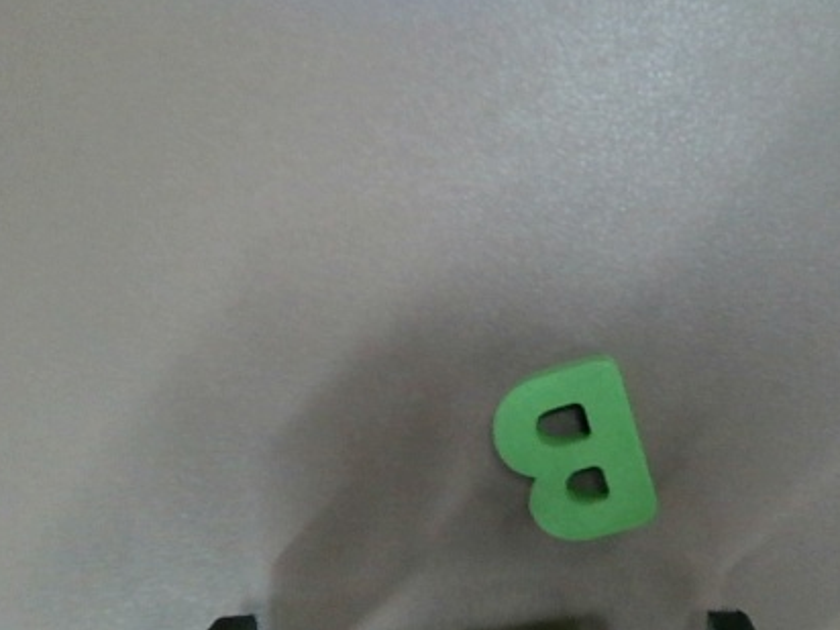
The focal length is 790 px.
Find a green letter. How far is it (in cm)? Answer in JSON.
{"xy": [588, 384], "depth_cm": 14.0}
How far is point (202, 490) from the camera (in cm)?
15.2
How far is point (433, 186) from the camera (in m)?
0.144
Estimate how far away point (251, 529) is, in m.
0.153
